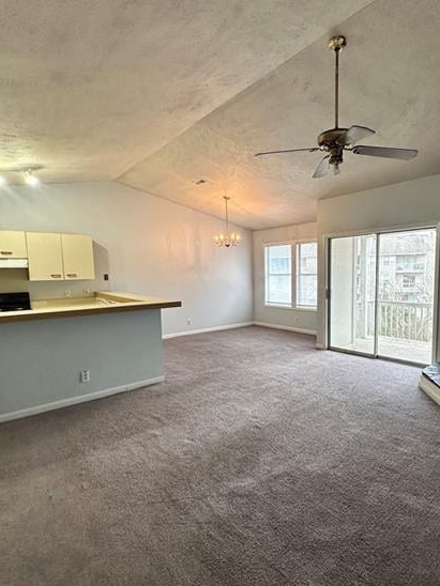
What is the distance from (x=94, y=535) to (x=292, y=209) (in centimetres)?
578

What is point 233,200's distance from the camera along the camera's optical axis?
6.57m

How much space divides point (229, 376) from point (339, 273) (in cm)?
293

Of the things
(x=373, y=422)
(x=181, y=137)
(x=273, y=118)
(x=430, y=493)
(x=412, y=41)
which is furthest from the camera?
(x=181, y=137)

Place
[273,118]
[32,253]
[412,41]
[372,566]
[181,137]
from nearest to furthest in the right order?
[372,566]
[412,41]
[273,118]
[181,137]
[32,253]

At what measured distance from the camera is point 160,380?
14.8ft

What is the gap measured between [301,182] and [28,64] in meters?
3.74

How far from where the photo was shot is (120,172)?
591 cm

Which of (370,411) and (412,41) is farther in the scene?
(370,411)

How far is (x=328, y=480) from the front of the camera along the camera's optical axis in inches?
88.1

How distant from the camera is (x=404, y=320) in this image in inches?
251

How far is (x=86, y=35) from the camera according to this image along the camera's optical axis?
212 cm

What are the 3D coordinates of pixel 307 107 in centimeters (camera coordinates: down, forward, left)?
(-185, 340, -90)

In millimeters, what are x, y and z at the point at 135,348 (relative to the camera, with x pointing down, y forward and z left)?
(696, 4314, 1023)

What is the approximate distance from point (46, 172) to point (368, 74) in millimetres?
4376

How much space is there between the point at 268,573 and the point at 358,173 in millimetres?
4642

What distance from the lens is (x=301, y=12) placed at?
2.16m

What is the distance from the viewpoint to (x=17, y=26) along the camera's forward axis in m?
1.97

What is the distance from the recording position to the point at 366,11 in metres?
2.28

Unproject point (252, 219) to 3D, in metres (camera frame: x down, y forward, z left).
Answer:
(-1.62, 7.60, -0.76)

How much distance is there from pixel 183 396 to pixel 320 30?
3.62 meters

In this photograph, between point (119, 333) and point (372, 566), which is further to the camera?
point (119, 333)
